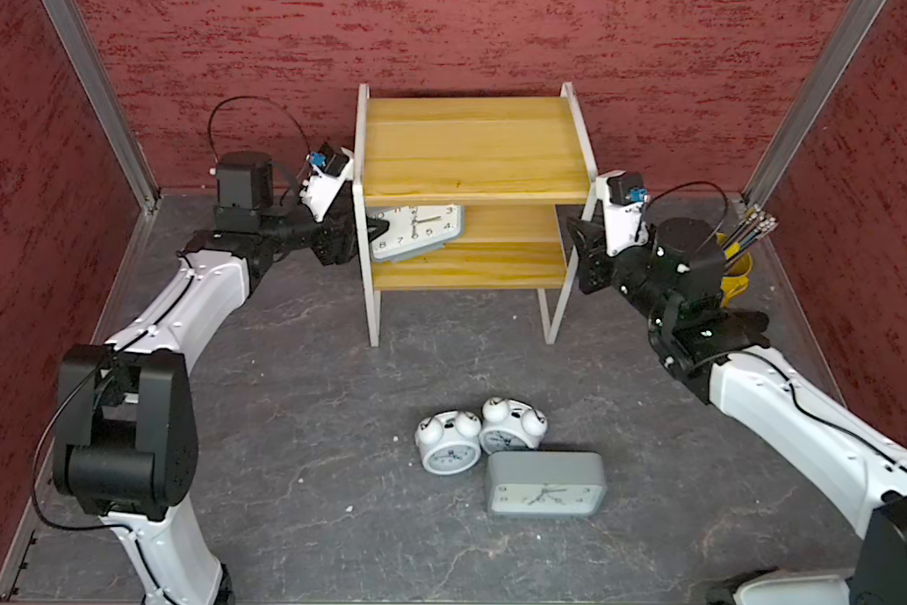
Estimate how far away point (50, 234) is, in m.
0.954
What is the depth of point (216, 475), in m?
0.887
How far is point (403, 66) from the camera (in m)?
1.048
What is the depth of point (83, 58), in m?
1.014
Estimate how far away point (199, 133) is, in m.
1.170
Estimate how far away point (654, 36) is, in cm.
100.9
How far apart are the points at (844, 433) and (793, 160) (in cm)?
81.3
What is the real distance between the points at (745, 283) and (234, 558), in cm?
84.1
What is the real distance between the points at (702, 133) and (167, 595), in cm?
108.6
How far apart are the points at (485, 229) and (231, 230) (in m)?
0.379
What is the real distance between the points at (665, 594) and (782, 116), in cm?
81.9
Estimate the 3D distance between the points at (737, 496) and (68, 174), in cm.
110.3
